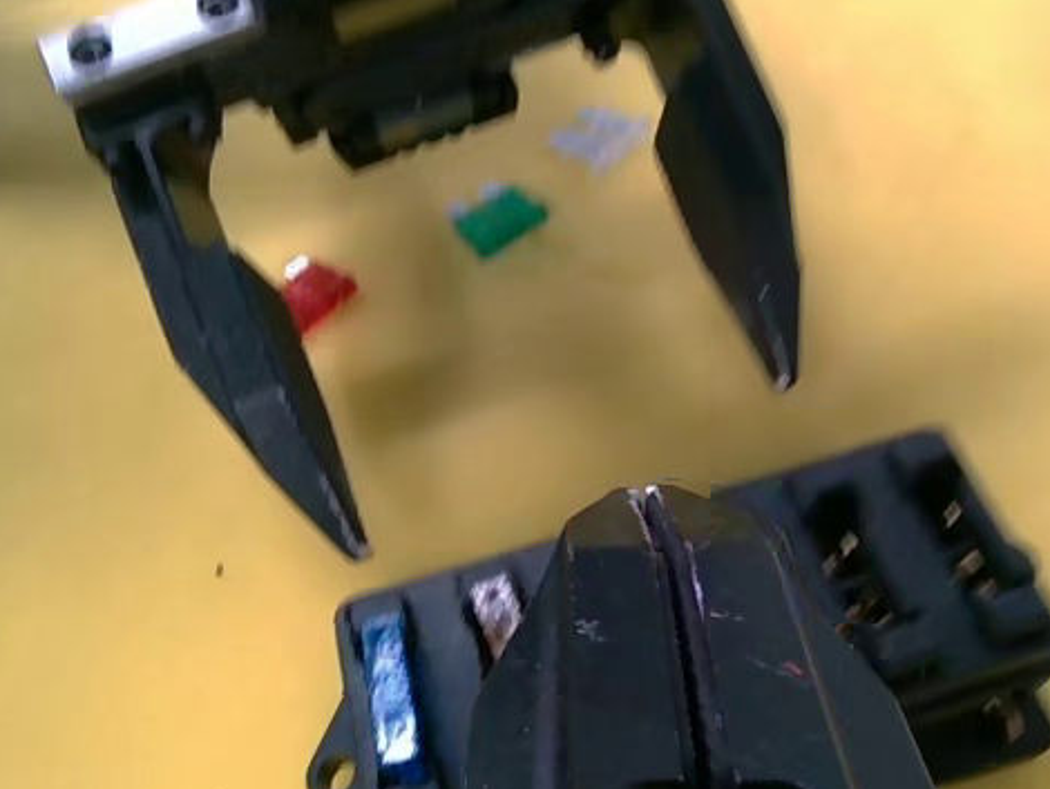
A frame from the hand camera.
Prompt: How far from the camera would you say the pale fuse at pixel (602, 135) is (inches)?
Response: I'd say 8.2 in.

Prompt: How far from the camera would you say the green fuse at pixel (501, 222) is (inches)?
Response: I'd say 7.5 in.

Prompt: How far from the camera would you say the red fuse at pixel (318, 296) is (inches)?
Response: I'd say 7.1 in.

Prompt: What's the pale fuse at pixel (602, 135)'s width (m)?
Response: Close to 0.020 m.

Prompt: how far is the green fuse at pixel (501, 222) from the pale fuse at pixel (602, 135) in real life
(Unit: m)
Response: Close to 0.038 m.

